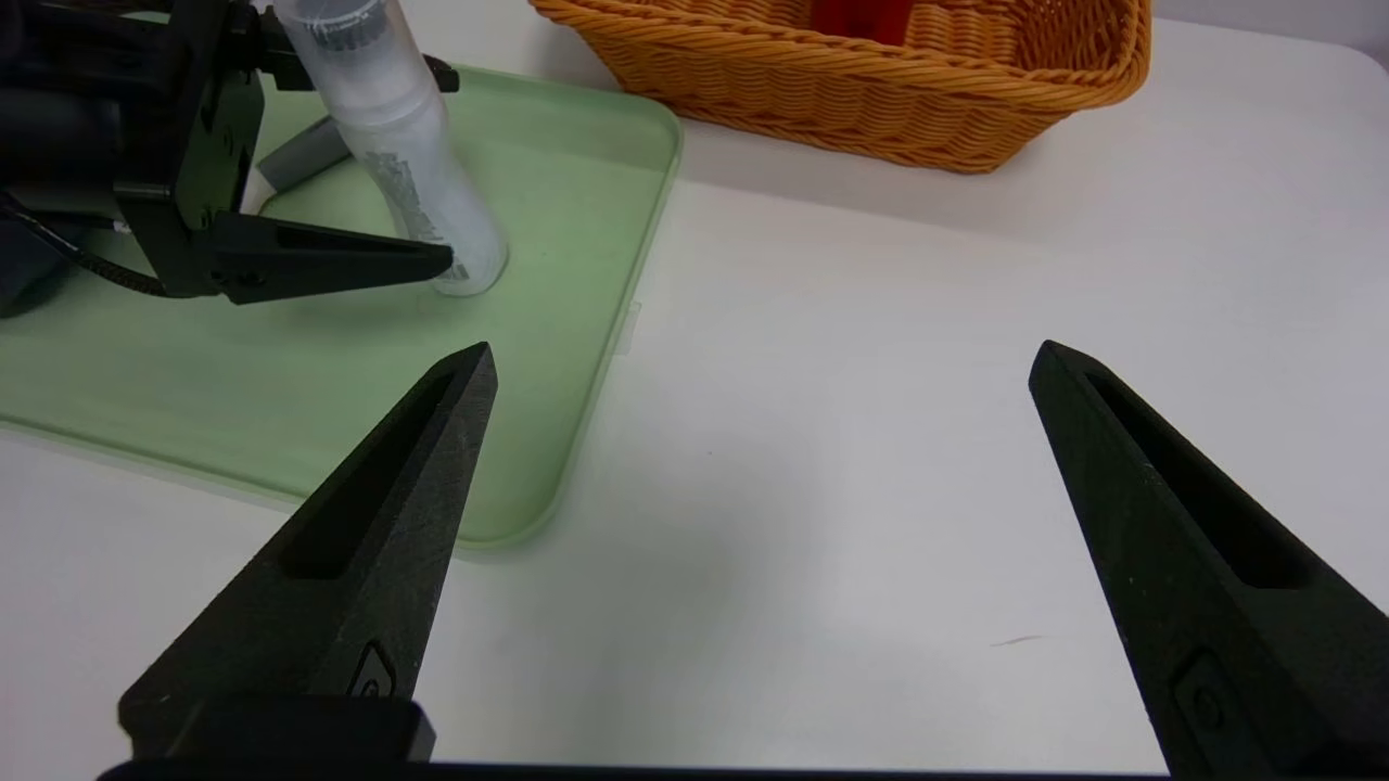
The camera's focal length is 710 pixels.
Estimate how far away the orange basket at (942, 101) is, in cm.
35.3
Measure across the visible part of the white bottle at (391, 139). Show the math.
True size ≈ 3.9 cm
Opposite edges: (356, 157), (446, 112)
Size in pixels = √((446 - 356)² + (157 - 112)²) = 101 px
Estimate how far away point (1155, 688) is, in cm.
8.1
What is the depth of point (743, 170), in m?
0.398
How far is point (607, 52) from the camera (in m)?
0.370
